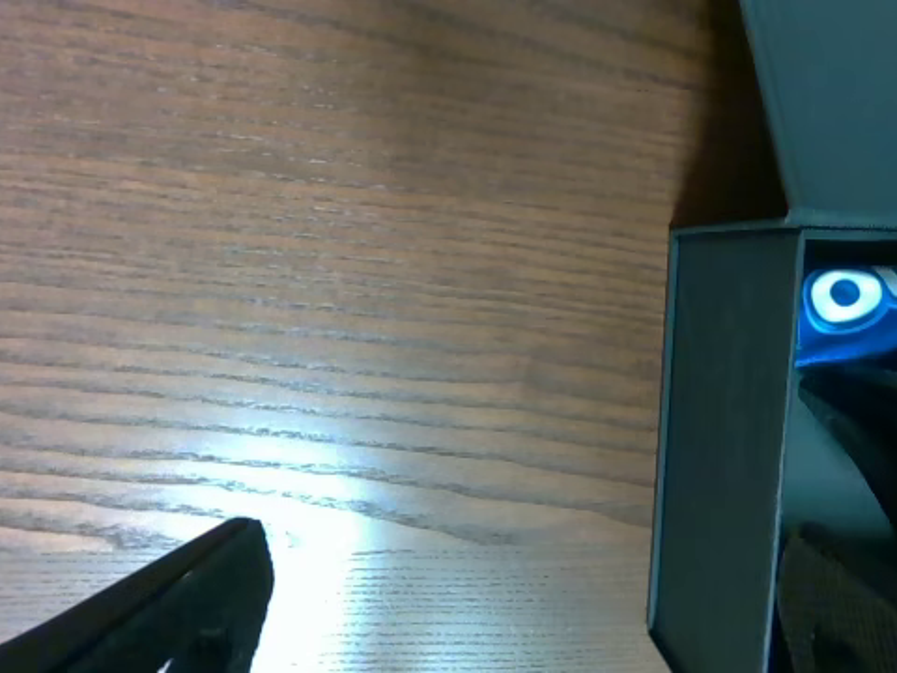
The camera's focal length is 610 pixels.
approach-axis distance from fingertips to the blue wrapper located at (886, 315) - 14 cm
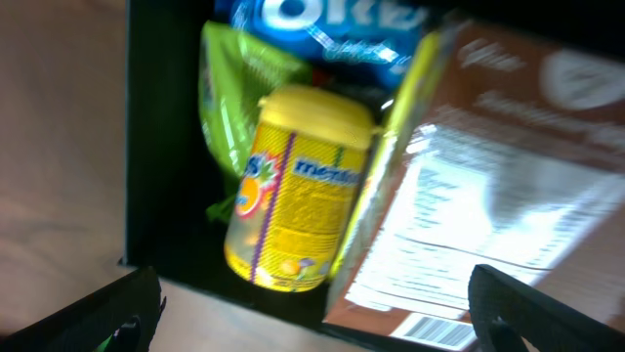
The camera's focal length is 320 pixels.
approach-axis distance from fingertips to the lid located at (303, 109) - 6 cm
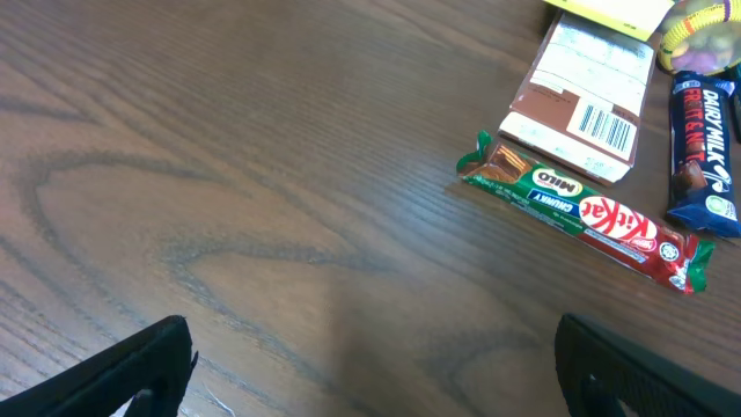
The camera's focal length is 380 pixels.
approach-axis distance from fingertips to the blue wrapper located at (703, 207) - 12 cm
